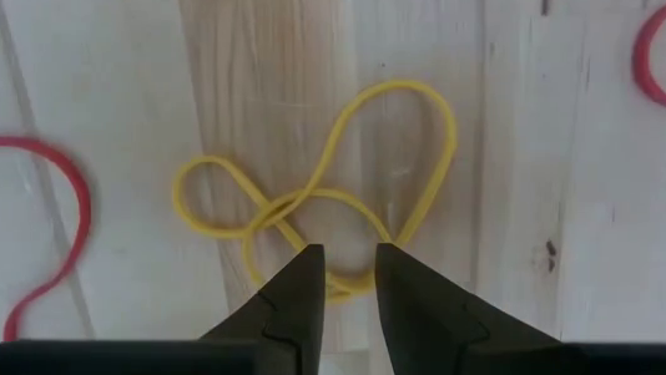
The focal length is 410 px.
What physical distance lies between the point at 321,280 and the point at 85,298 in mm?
81

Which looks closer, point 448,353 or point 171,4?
point 448,353

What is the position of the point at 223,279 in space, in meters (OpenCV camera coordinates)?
(-0.033, 0.028, 0.122)

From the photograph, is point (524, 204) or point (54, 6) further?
point (524, 204)

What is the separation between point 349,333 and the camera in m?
0.131

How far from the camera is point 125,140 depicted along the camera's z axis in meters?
0.108

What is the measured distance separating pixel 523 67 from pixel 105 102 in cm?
11.3

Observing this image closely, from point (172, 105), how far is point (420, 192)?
73 mm

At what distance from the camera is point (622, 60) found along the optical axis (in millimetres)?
114

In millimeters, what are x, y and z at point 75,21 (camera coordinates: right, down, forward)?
(-65, -42, 99)

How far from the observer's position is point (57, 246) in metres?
0.114

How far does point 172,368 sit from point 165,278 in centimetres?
9.3

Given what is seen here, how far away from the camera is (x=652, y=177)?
0.410 feet

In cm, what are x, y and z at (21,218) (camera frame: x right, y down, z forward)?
(-8.9, 0.9, 11.1)

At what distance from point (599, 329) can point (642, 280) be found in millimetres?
21

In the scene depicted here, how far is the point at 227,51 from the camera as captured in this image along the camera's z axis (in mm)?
104

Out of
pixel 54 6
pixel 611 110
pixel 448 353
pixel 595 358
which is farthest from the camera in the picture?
pixel 611 110

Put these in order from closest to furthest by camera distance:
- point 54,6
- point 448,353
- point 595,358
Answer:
point 595,358, point 448,353, point 54,6

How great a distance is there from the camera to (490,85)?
11.3 cm

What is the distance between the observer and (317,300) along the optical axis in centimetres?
8.0

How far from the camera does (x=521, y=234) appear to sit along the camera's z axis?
0.414 ft

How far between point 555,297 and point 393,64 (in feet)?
0.300

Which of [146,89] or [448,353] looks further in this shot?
[146,89]
